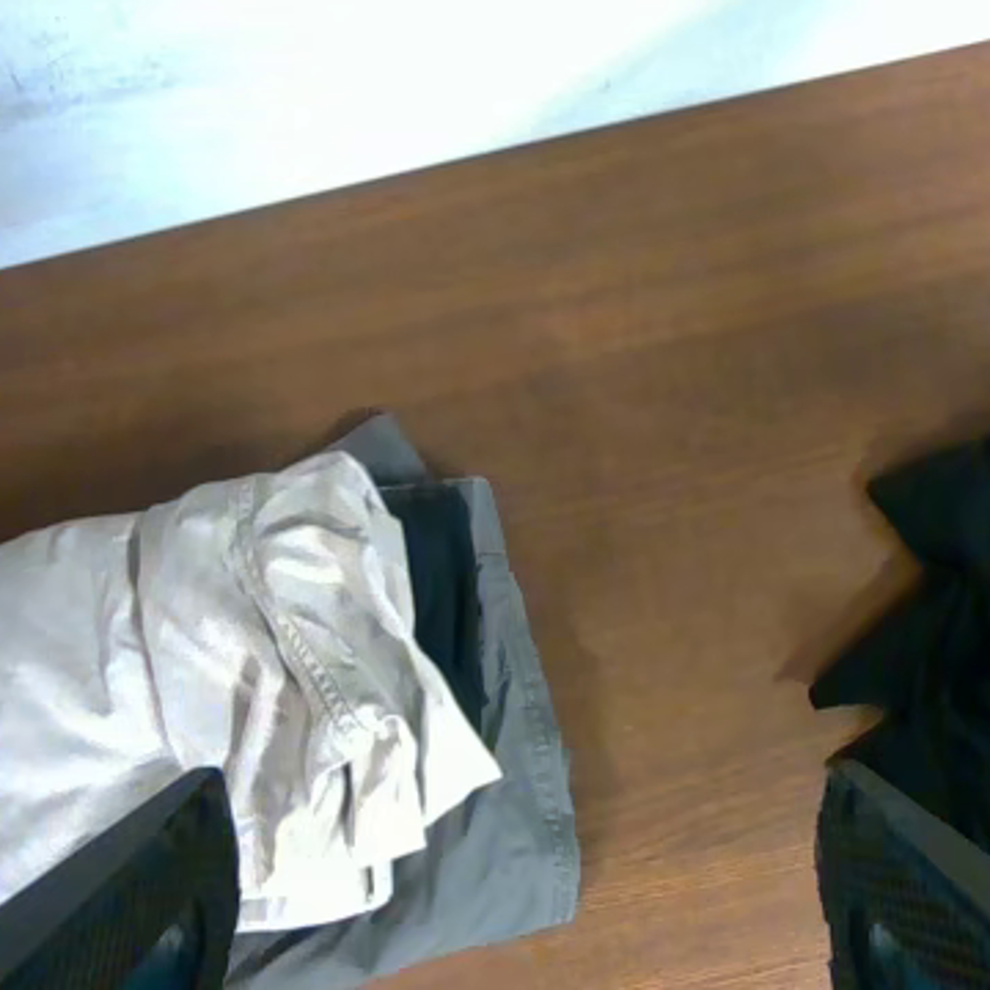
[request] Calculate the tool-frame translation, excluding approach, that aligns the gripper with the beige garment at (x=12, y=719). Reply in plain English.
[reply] It's 0.216 metres to the left and 0.173 metres down in the gripper's frame.
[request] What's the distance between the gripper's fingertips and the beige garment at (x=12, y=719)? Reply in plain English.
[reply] About 0.353 metres from the beige garment.
